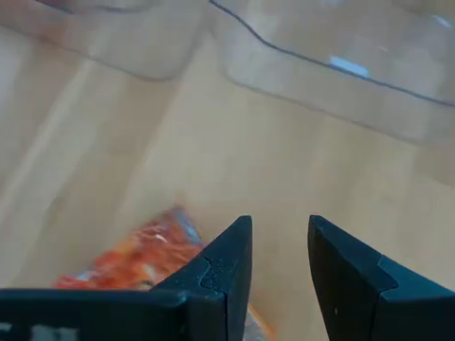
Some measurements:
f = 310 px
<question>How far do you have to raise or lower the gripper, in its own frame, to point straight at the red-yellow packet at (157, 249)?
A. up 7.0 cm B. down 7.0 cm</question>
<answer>B. down 7.0 cm</answer>
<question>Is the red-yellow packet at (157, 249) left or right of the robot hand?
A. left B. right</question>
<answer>A. left</answer>
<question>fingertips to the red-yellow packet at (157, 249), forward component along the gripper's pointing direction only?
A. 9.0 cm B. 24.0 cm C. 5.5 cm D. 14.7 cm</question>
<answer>A. 9.0 cm</answer>
